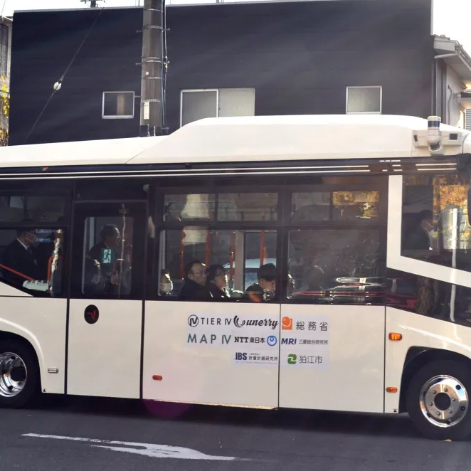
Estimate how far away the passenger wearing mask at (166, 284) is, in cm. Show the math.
Edges: (166, 269), (165, 296)
True span ~ 29.7 cm
Apparent span = sqrt((166 - 165)**2 + (296 - 269)**2) = 27 px
Focal length ~ 1050 px
Depth = focal length * true span / apparent span = 1050 * 29.7 / 27 = 1155.0 cm
